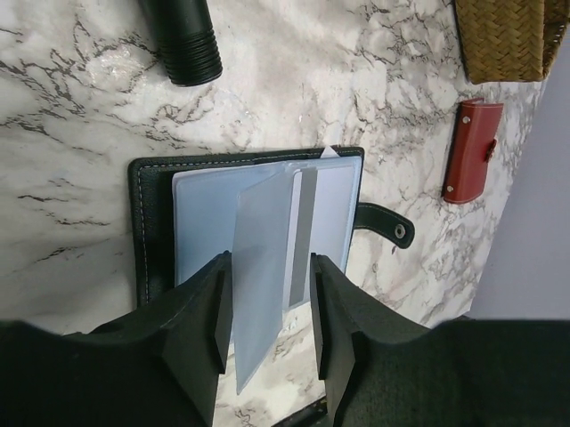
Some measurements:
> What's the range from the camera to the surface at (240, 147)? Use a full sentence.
Seen from the camera, the surface at (240, 147) lies at a depth of 167 mm.
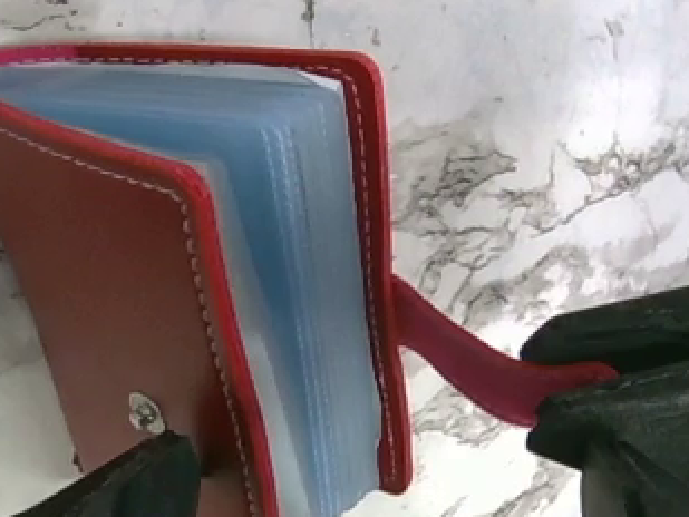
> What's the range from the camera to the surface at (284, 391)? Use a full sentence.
Seen from the camera, the surface at (284, 391) lies at a depth of 159 mm.
